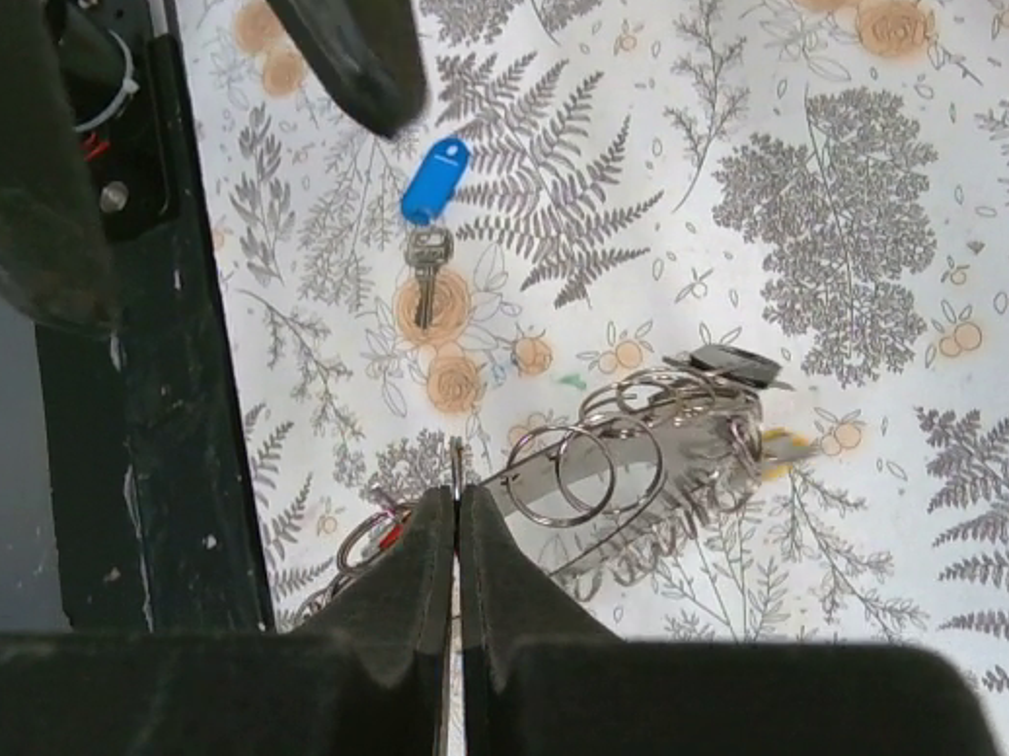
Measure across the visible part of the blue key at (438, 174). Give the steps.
True span ≈ 4.9 cm
Endpoints: (415, 222), (456, 138)
Span in pixels = √((456 − 415)² + (222 − 138)²) = 93 px
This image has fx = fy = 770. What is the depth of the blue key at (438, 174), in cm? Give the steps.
Depth = focal length × true span / span in pixels = 770 × 4.9 / 93 = 40.6 cm
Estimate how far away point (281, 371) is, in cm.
39.3
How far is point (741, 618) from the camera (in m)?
0.30
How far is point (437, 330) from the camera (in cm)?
37.1
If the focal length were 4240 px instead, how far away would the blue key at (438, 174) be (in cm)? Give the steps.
Depth = focal length × true span / span in pixels = 4240 × 4.9 / 93 = 223.4 cm
